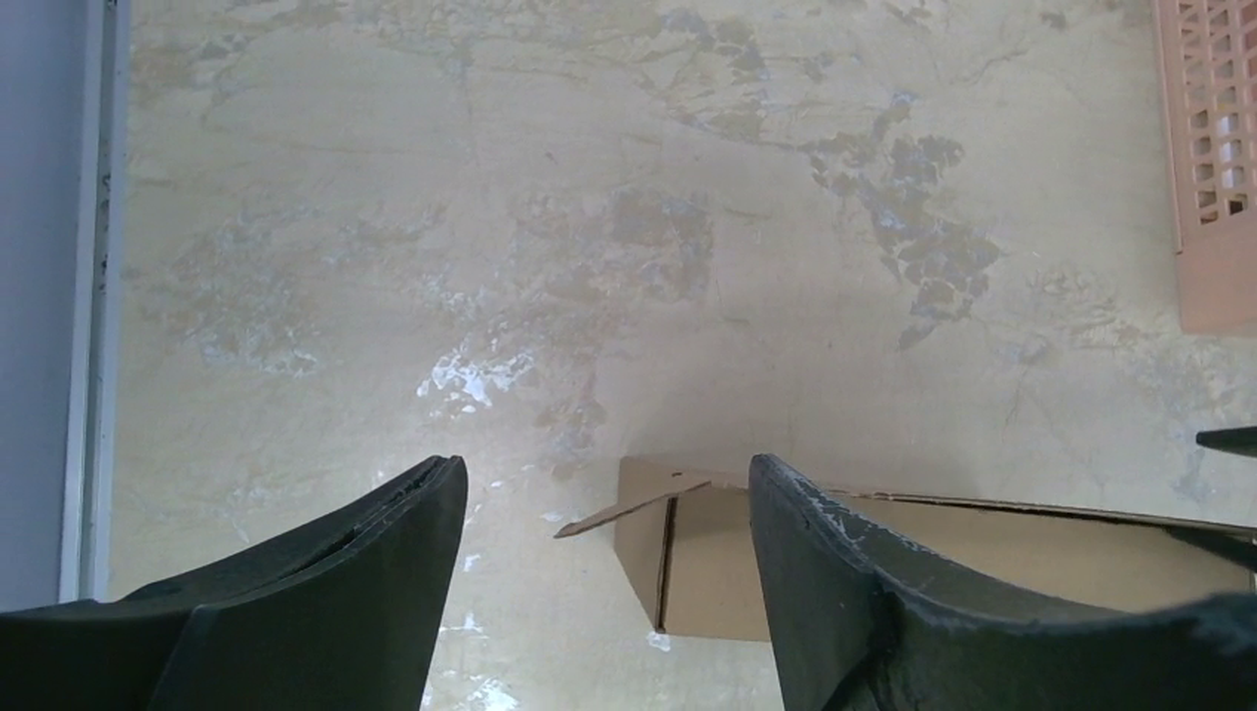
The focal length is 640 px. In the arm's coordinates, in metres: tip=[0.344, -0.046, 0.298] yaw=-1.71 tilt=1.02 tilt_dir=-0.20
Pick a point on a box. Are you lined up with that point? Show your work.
Box: at (1102, 559)
Where the gripper would land if it went straight down: (580, 476)
Error right in the image ≈ 0.210 m
Error up in the image ≈ -0.034 m
Image right, in the arm's axes = (cos(yaw), sin(yaw)) = (cos(-1.71), sin(-1.71)) = (-0.139, -0.990)
Image up, in the arm's axes = (-sin(yaw), cos(yaw)) = (0.990, -0.139)
Move = error right × image right + error up × image up = 0.210 × (-0.139, -0.990) + (-0.034) × (0.990, -0.139) = (-0.063, -0.203) m
Goal = tip + move = (0.344, -0.046) + (-0.063, -0.203) = (0.281, -0.249) m
Distance to move = √((-0.063)² + (-0.203)²) = 0.213 m
Lined up (within 0.02 m)? 0.213 ≥ 0.02, so no
